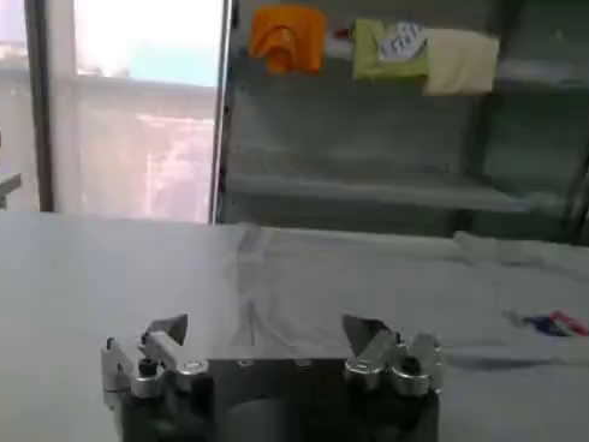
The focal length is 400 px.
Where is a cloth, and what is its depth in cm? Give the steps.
Position in the image: (462, 49)
Endpoints: (462, 30), (462, 93)
Apparent size = 93 - 30 = 63 px
True size: about 15.2 cm
Depth = focal length * true size / apparent size = 400 * 15.2 / 63 = 96.5 cm
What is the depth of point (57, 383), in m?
0.241
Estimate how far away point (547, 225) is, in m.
1.120
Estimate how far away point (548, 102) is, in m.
1.281
